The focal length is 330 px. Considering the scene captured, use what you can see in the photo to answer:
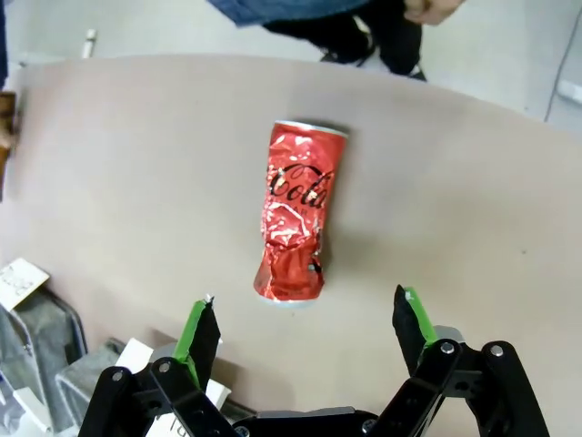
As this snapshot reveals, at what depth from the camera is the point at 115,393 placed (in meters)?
0.08

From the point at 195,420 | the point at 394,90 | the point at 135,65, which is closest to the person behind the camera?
the point at 195,420

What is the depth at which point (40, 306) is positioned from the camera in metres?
0.38

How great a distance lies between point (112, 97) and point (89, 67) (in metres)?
0.06

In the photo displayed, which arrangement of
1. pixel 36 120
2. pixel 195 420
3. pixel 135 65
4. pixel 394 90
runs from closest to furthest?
pixel 195 420, pixel 394 90, pixel 135 65, pixel 36 120

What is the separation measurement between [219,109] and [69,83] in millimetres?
214

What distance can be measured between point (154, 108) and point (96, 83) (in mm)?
93

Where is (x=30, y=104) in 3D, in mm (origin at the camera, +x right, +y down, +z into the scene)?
(-340, -166, 328)

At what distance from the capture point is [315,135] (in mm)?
179

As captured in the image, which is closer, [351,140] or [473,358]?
[473,358]

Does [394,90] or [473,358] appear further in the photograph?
[394,90]

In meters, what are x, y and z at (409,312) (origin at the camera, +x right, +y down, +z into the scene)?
(0.049, 0.033, 0.120)

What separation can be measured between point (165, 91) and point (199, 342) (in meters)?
0.19

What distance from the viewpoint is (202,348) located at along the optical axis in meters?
0.12

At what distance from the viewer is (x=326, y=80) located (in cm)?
17.9

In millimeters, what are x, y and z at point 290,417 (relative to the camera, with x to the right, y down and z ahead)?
(2, 50, 78)

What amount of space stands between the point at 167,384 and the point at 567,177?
0.21 m

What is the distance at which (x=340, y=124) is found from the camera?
18.6cm

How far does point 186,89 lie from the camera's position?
0.22 meters

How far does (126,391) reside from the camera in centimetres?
8.5

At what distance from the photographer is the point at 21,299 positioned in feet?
1.20

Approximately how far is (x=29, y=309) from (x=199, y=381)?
43.2cm

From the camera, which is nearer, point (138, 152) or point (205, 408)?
point (205, 408)
